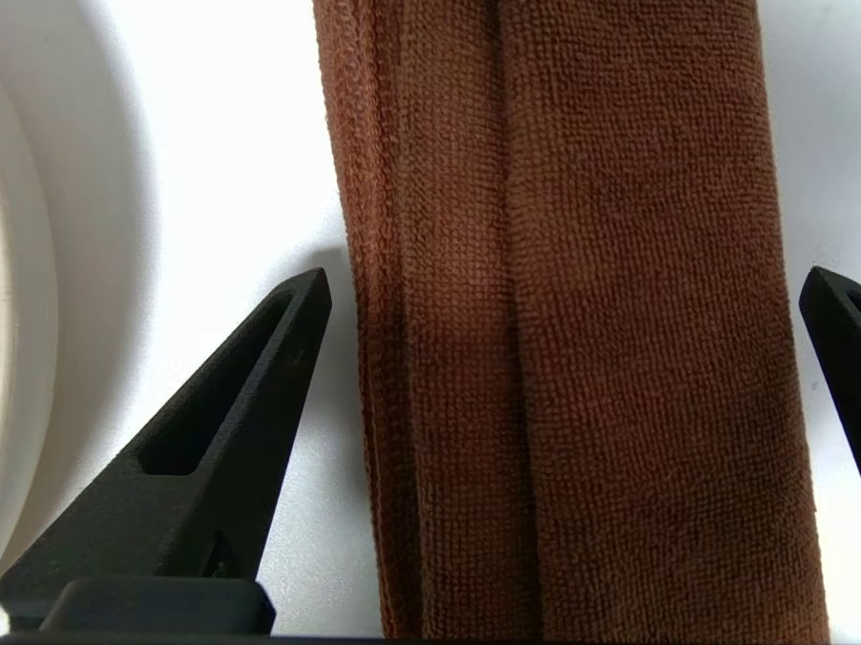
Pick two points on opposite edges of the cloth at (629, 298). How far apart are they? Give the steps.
True size ~ 7.9 cm
Edge pixels: (359, 329), (785, 281)
Size in the image = sqrt((785 - 359)**2 + (329 - 281)**2) = 429 px
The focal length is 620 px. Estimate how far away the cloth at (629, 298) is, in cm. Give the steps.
Depth = focal length * true size / size in the image = 620 * 7.9 / 429 = 11.4 cm
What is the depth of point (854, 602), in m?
0.165
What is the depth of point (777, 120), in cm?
16.1
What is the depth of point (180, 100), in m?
0.137
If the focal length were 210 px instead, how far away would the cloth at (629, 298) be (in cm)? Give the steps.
Depth = focal length * true size / size in the image = 210 * 7.9 / 429 = 3.9 cm
